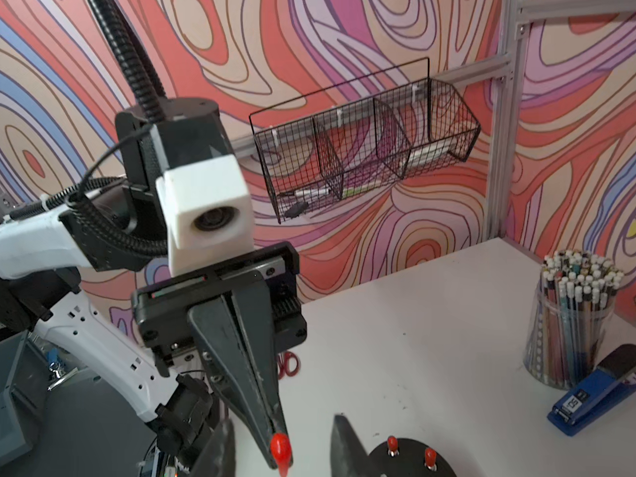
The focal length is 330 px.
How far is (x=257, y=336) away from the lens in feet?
0.56

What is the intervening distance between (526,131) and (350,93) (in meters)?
0.39

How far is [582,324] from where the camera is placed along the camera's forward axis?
485 mm

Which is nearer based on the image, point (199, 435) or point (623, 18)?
point (199, 435)

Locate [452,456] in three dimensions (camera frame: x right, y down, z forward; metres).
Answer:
(0.189, 0.291, 0.490)

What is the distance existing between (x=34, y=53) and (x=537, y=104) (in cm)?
91.0

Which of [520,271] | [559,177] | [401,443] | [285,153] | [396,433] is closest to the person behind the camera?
[401,443]

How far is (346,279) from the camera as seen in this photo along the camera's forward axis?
86.9 centimetres

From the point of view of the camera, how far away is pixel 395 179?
638 millimetres

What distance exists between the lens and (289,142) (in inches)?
25.54

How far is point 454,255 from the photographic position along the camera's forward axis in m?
0.85

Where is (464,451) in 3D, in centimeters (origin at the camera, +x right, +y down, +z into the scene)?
(20.6, 28.4, 49.4)

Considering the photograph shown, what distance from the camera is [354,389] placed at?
1.957 ft

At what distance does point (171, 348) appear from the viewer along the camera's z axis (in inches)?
7.80

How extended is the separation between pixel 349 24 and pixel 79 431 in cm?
87.7

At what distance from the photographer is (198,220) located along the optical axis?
14.0 cm

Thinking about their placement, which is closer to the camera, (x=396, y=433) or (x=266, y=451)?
(x=266, y=451)

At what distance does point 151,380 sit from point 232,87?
470mm

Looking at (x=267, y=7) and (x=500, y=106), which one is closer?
(x=267, y=7)

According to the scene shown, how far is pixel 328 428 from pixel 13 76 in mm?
738

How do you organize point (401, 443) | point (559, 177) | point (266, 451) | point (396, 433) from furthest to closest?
1. point (559, 177)
2. point (396, 433)
3. point (401, 443)
4. point (266, 451)

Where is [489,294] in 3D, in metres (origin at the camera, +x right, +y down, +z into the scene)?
(0.352, 0.110, 0.731)

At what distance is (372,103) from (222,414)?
1.939 feet
